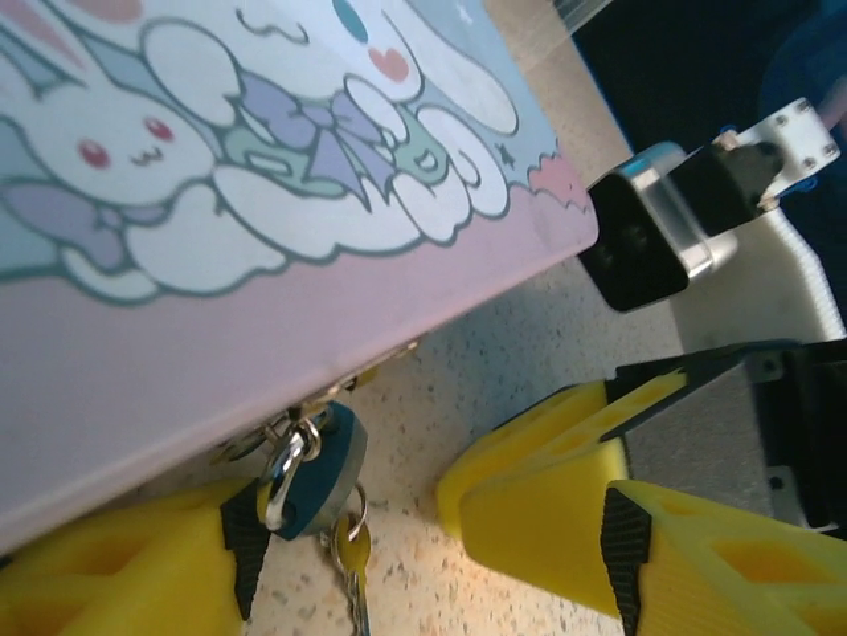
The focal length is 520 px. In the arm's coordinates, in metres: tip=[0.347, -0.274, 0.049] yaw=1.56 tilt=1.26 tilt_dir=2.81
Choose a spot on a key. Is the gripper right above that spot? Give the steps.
Key: pixel (351, 546)
Where the gripper would land: (303, 545)
Error right in the picture ~ 0.012 m
Error up in the picture ~ 0.002 m
Picture right, in the arm's axes = (cos(yaw), sin(yaw)) = (cos(1.56), sin(1.56)) = (0.011, 1.000)
Picture up, in the arm's axes = (-sin(yaw), cos(yaw)) = (-1.000, 0.011)
Move = error right * picture right + error up * picture up = 0.012 * (0.011, 1.000) + 0.002 * (-1.000, 0.011) = (-0.002, 0.012) m
New position = tip + move = (0.347, -0.274) + (-0.002, 0.012) = (0.345, -0.262) m
Distance to move = sqrt((-0.002)**2 + 0.012**2) = 0.012 m
Lined up (within 0.02 m)? 0.012 < 0.02, so yes
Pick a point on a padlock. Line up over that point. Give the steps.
Padlock: pixel (318, 457)
Where the gripper would land: (303, 545)
Error right in the picture ~ -0.011 m (measured parallel to the ground, though from here the point appears right of the landing spot)
Error up in the picture ~ 0.013 m
Picture right, in the arm's axes = (cos(yaw), sin(yaw)) = (cos(1.56), sin(1.56)) = (0.011, 1.000)
Picture up, in the arm's axes = (-sin(yaw), cos(yaw)) = (-1.000, 0.011)
Move = error right * picture right + error up * picture up = -0.011 * (0.011, 1.000) + 0.013 * (-1.000, 0.011) = (-0.013, -0.011) m
New position = tip + move = (0.347, -0.274) + (-0.013, -0.011) = (0.334, -0.285) m
Distance to move = sqrt((-0.013)**2 + (-0.011)**2) = 0.017 m
Already lined up (within 0.02 m)? 0.017 < 0.02, so yes
